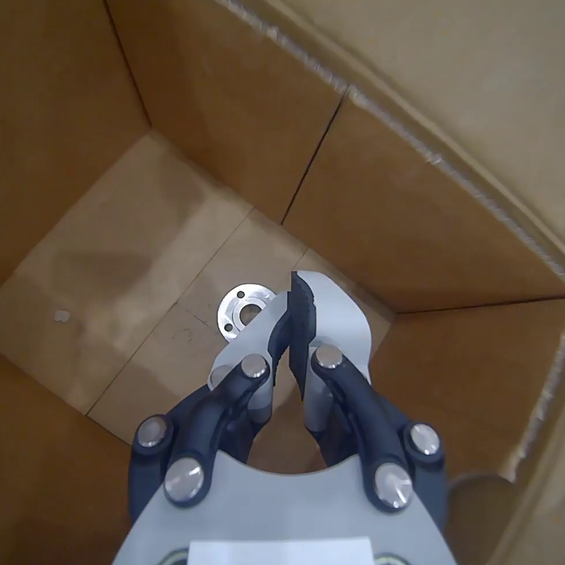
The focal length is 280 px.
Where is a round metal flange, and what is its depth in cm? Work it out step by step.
Location: (242, 302)
Opposite edges: (219, 327), (261, 285)
Apparent size = √((261 - 219)² + (327 - 285)²) = 59 px
Real size ≈ 5.1 cm
Distance from the camera = focal length × real size / apparent size = 280 × 5.1 / 59 = 24.2 cm
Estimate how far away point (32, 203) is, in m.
0.185
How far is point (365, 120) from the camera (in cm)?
11.5
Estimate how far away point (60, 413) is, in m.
0.191
